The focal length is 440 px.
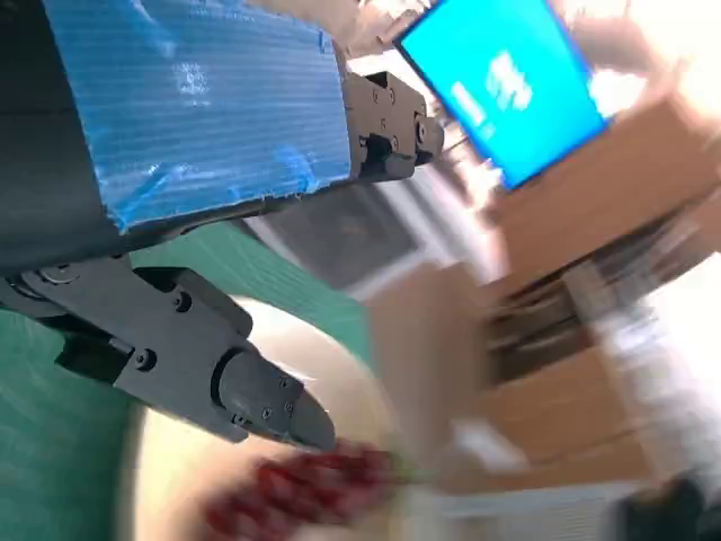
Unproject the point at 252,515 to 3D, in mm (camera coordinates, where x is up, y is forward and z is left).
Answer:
(-163, 295, 71)

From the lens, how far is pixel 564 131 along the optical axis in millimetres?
1091

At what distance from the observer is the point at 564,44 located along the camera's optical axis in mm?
1007

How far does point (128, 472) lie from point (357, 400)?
21.2cm

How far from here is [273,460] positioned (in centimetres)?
33.9

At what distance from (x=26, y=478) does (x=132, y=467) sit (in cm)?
5.4

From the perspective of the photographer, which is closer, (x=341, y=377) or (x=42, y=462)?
(x=42, y=462)

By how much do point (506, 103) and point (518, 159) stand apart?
0.485 ft

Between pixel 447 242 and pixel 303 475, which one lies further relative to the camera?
pixel 447 242

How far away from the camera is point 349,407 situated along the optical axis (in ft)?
1.31

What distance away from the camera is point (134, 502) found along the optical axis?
218 millimetres

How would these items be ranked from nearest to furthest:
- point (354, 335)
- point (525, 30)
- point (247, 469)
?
point (247, 469), point (354, 335), point (525, 30)

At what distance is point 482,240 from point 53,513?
3.873ft

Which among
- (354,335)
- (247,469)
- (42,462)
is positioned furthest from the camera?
(354,335)

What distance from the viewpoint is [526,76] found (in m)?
1.05

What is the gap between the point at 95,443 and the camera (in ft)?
0.84

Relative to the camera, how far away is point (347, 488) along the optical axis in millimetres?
322

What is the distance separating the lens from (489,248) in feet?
4.24

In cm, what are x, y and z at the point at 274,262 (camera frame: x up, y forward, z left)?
(1.3, 49.8, 9.5)

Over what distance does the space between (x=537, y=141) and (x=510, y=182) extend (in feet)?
0.40

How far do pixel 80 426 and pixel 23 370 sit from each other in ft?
0.15

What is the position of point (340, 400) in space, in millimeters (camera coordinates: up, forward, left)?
(-116, 402, 17)

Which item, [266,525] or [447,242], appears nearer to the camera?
[266,525]
